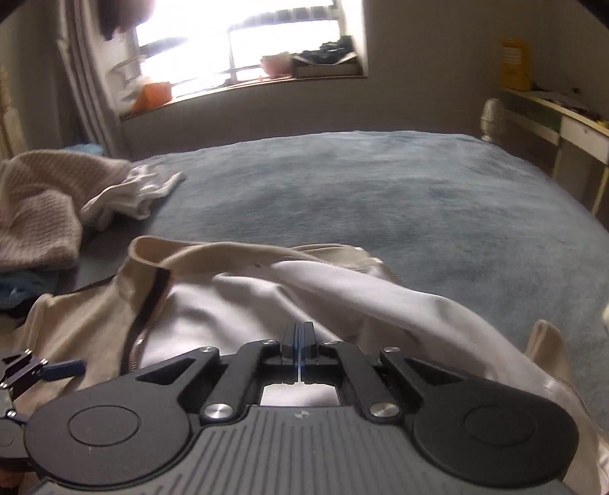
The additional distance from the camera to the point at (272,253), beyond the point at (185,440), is 24.3 centimeters.
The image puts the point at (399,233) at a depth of 33.5 centimeters.
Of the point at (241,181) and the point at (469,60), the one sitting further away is the point at (469,60).
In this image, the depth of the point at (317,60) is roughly 125.1 centimeters.
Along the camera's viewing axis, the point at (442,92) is 110.5 centimeters out.
